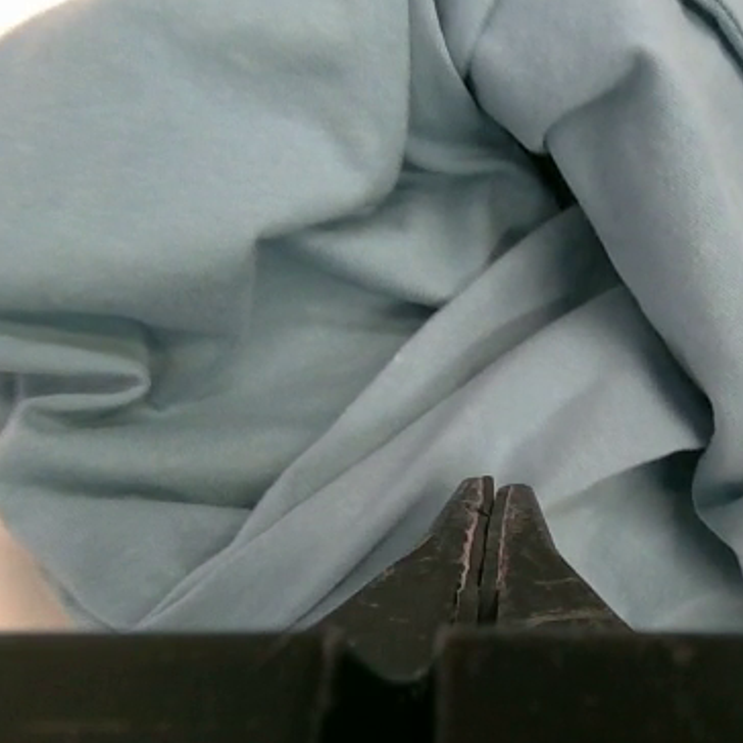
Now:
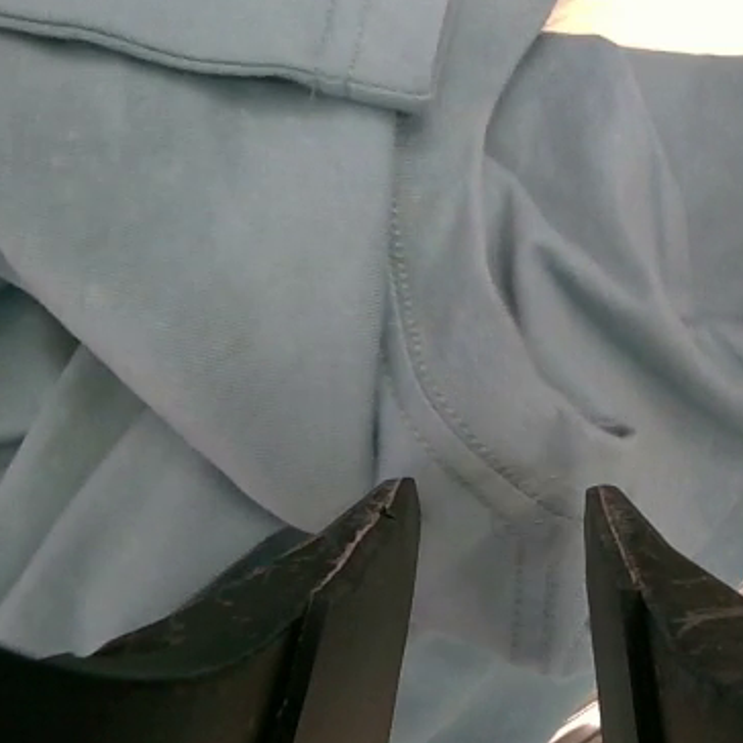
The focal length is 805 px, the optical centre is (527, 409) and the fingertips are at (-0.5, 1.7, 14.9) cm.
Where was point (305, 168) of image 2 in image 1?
out of view
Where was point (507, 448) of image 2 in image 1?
out of view
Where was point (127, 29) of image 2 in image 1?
[740, 19]
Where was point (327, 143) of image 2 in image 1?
out of view
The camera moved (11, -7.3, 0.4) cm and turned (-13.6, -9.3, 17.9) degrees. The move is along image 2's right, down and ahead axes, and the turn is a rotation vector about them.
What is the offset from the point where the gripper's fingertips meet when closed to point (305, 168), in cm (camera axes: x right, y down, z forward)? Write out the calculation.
In image 1: out of view, so can't triangulate
Depth by eye ≈ 15.7 cm
Right of the camera = (x − centre x) × depth / focal length = (305 − 527) × 15.7 / 805 = -4.3 cm
Down from the camera = (y − centre y) × depth / focal length = (168 − 409) × 15.7 / 805 = -4.7 cm
From the fingertips = (right, down, depth) − fingertips = (-4.3, -4.7, 15.7) − (-0.5, 1.7, 14.9) = (-3.8, -6.4, 0.8) cm
Would closing now pinch that exact spot? no
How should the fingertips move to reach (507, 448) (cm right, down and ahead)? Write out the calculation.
In image 1: out of view, so can't triangulate
Depth by eye ≈ 15.8 cm
Right of the camera = (x − centre x) × depth / focal length = (507 − 527) × 15.8 / 805 = -0.4 cm
Down from the camera = (y − centre y) × depth / focal length = (448 − 409) × 15.8 / 805 = 0.8 cm
From the fingertips = (right, down, depth) − fingertips = (-0.4, 0.8, 15.8) − (-0.5, 1.7, 14.9) = (0.1, -0.9, 0.9) cm
Would closing now pinch that exact spot? maybe
